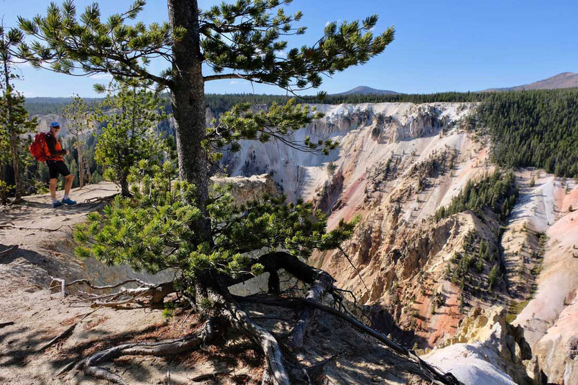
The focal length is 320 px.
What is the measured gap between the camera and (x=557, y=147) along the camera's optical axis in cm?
6419

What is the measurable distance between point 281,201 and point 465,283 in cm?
4131

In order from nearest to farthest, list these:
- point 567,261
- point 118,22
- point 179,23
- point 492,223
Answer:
point 118,22
point 179,23
point 567,261
point 492,223

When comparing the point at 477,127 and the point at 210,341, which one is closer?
the point at 210,341

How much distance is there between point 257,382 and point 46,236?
831cm

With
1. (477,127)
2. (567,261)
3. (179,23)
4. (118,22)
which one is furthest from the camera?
(477,127)

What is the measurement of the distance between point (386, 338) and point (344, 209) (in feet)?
229

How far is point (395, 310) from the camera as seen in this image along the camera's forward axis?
4078 centimetres

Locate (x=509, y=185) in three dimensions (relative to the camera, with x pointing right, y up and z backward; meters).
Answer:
(38.70, 1.27, -56.22)

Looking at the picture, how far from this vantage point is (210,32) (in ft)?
14.5

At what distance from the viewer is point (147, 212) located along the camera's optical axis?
3.59 meters

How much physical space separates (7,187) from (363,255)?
173ft

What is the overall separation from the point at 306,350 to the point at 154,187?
9.44ft

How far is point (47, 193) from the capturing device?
13883 millimetres

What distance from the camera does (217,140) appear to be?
4.38 metres

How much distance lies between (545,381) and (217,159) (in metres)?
17.2

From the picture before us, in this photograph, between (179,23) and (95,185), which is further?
(95,185)

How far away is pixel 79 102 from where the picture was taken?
22.4 m

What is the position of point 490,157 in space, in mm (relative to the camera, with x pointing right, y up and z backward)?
(39877, 6920, -63500)

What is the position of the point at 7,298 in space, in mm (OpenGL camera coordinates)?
(-4927, -1858, -5609)

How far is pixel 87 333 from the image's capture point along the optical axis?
411cm

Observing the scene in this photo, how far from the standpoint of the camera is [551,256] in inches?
1624

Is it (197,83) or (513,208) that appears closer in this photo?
(197,83)
